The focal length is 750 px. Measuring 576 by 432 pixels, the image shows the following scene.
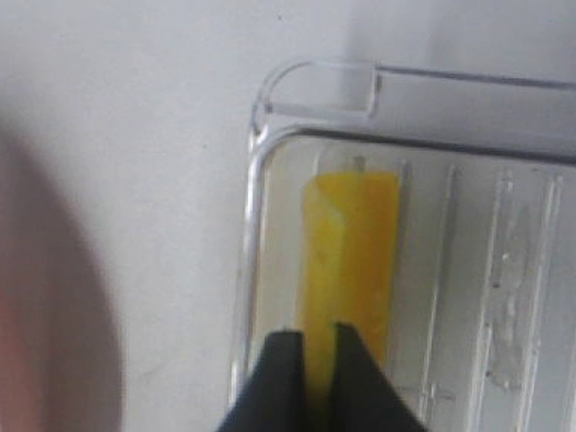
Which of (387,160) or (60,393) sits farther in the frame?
(60,393)

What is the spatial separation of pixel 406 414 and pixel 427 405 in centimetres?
9.7

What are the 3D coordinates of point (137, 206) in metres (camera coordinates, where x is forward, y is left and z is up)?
(0.185, 0.037, 0.002)

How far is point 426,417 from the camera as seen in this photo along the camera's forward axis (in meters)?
0.184

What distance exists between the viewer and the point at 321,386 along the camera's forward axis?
0.104m

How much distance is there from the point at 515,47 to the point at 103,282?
0.113 metres

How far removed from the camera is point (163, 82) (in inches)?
7.01

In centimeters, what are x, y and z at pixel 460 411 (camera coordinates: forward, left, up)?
(18.2, -4.1, -4.7)

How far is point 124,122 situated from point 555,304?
0.361 feet

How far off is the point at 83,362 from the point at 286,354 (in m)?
0.103

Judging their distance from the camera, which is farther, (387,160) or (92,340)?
(92,340)

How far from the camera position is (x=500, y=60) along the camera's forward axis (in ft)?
0.545

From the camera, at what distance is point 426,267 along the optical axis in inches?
6.97

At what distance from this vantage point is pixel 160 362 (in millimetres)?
192

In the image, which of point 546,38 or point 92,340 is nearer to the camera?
point 546,38

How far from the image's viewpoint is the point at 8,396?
0.165 m

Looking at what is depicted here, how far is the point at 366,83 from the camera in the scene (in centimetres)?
17.1

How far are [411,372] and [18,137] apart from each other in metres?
0.111

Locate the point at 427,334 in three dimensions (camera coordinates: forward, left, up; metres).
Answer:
(0.180, -0.033, -0.028)

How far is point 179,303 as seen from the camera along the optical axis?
0.617ft

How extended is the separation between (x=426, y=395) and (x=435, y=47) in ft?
0.270
